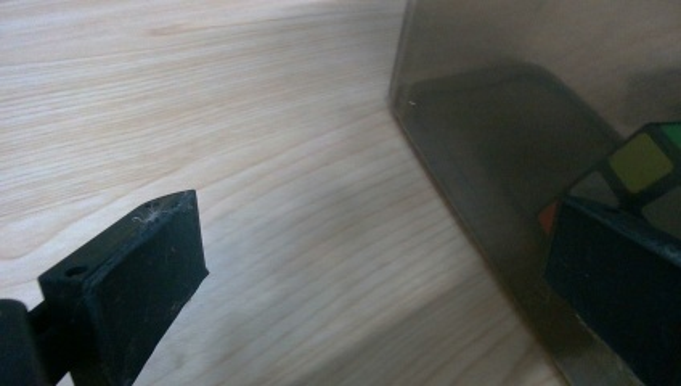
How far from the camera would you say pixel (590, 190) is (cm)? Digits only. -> 8.2
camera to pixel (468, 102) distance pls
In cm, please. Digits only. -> 11.4
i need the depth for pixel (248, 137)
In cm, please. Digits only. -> 16.0
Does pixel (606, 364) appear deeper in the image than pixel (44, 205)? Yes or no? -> no
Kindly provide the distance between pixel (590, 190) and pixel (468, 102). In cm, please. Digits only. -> 4.7
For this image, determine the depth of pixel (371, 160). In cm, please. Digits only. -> 16.3
